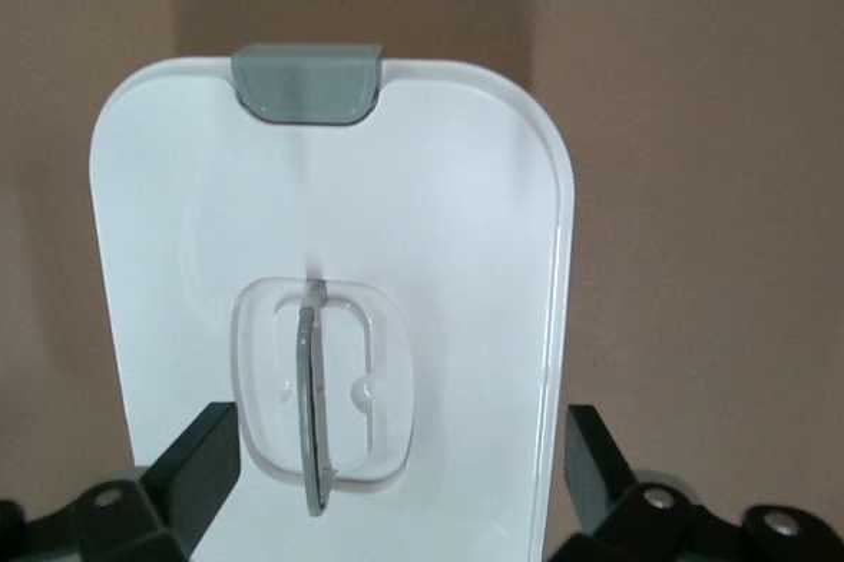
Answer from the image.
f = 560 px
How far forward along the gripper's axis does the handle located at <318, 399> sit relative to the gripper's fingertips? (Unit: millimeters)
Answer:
Approximately 117 mm.
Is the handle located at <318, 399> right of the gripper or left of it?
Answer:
Left.
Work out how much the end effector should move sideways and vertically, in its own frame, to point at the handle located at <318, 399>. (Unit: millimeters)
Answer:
Left 51 mm, then down 38 mm.
